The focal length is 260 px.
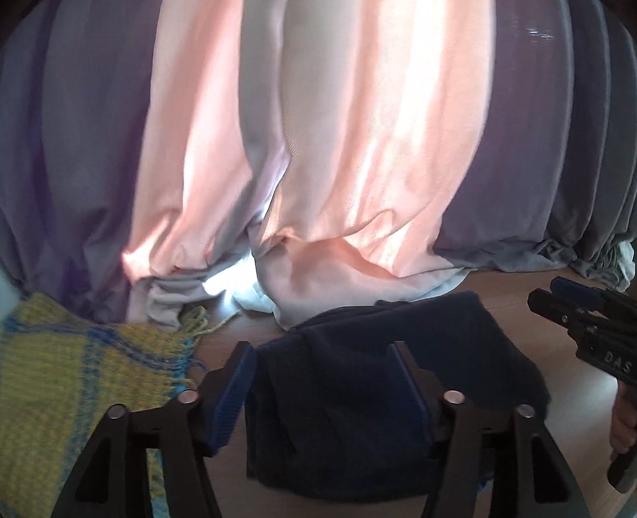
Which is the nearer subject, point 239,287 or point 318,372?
point 318,372

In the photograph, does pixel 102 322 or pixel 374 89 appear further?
pixel 102 322

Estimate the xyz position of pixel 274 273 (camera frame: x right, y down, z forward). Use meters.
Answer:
(-0.065, 0.022, 0.388)

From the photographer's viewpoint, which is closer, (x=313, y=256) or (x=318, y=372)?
(x=318, y=372)

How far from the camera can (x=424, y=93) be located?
9.03 inches

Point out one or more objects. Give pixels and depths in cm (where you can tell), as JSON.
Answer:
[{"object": "curtain", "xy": [323, 159], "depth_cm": 24.4}, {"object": "scarf", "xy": [45, 394]}]

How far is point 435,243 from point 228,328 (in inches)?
15.35

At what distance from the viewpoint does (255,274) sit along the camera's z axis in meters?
0.405

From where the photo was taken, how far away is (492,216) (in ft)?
1.249

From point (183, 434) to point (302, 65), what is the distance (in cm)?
23.7

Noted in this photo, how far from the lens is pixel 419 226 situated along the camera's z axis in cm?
35.9

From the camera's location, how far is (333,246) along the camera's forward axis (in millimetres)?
427

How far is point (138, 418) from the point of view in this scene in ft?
0.195

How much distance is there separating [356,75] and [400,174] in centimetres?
12.7

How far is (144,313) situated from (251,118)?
0.370m

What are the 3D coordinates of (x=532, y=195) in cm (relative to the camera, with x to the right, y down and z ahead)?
(36.1, -11.6, 32.5)

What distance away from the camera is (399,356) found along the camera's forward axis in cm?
9.5

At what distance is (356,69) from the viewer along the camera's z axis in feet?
0.696
